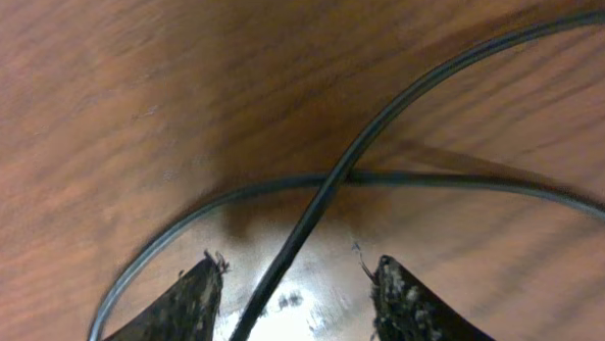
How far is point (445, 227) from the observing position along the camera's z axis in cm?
11.5

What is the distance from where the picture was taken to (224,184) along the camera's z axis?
115 millimetres

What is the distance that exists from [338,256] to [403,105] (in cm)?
5.6

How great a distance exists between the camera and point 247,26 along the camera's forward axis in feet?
0.352

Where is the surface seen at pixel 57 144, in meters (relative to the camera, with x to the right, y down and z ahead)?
(-0.087, -0.009, 0.114)

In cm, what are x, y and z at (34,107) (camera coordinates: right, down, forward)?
(-9.5, -2.2, 11.2)

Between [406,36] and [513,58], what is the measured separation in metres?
0.035

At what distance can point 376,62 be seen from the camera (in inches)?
4.25

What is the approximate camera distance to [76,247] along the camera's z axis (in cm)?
11.9

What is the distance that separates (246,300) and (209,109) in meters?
0.070

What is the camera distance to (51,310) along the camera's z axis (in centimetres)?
12.3

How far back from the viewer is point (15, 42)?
109mm

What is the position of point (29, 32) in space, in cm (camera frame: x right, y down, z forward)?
(-9.3, -4.7, 10.9)

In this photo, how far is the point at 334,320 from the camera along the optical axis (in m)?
0.121

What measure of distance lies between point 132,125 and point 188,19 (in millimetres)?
40

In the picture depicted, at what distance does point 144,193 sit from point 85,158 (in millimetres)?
24

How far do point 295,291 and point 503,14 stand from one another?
114 millimetres

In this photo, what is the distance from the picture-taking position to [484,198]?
113 mm
